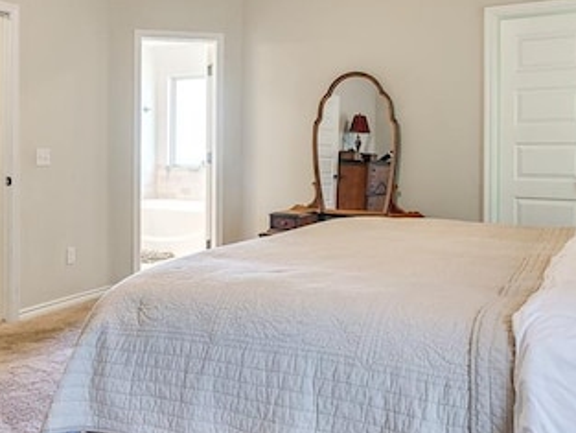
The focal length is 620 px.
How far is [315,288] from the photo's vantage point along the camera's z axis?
4.78 ft

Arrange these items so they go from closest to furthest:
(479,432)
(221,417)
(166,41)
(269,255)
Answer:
(479,432)
(221,417)
(269,255)
(166,41)

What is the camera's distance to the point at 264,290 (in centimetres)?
146

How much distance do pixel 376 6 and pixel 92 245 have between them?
271 cm

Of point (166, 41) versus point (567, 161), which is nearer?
point (567, 161)

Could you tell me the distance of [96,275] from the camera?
15.2 ft

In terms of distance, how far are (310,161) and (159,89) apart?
3.81 m

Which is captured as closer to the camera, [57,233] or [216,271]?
[216,271]

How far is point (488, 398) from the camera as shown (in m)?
1.13

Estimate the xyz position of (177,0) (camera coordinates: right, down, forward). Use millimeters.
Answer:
(-864, -1682, 4623)

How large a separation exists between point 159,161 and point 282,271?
6.40m

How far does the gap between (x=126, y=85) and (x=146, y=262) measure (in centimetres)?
205

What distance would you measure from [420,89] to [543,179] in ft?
3.20

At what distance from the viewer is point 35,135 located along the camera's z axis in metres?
4.03

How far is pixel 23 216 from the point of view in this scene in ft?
13.1

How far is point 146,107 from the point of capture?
7.69 meters

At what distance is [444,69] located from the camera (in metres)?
4.11

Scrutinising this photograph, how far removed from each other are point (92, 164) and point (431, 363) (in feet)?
12.4

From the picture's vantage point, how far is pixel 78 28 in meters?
4.27

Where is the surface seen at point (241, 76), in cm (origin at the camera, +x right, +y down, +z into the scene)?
(-37, -112, 482)

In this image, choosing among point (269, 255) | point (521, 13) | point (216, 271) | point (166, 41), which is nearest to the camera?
point (216, 271)

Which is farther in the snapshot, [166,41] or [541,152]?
[166,41]

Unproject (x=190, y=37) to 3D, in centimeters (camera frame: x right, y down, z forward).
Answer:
(-77, -141, 470)
